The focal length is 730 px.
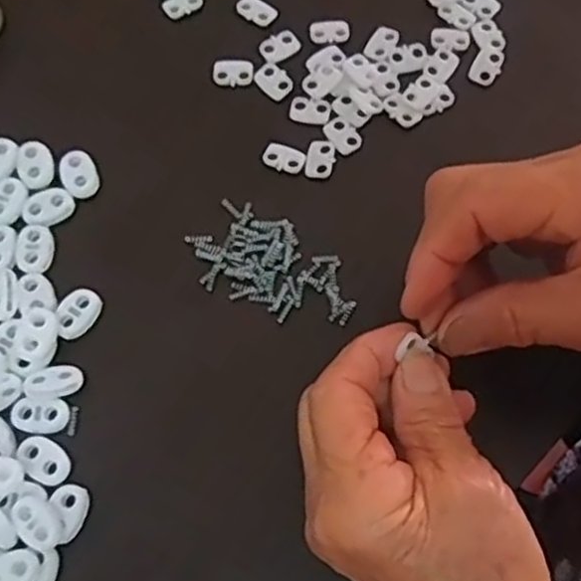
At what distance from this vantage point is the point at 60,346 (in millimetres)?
312

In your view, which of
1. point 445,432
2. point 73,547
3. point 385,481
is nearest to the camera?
point 385,481

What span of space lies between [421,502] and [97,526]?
14.3 centimetres

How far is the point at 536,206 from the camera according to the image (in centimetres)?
21.6

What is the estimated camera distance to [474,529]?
0.204 m

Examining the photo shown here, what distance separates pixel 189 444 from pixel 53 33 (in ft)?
0.706

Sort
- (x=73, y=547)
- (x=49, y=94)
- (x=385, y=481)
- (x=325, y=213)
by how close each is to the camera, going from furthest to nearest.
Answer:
(x=49, y=94) → (x=325, y=213) → (x=73, y=547) → (x=385, y=481)

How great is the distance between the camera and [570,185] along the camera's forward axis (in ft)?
0.700

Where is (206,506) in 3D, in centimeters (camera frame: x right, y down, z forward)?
(-3.4, 8.9, 29.5)

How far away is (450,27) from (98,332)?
22.1cm

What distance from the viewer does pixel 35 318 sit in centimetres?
31.3

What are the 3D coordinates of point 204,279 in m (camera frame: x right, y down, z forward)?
(-0.036, -0.004, 0.323)

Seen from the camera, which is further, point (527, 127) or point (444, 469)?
point (527, 127)

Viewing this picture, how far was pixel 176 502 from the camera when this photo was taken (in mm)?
296

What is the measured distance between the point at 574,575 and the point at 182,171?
0.280 meters

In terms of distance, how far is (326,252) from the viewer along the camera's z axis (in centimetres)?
32.3

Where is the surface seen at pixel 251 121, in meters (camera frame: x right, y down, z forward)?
(-0.017, -0.077, 0.351)

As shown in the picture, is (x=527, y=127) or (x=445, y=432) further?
(x=527, y=127)

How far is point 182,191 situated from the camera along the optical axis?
340mm

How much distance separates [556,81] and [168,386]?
233mm

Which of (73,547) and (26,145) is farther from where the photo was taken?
(26,145)

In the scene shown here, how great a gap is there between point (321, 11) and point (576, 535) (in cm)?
30.2

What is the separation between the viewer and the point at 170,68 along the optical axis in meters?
0.366
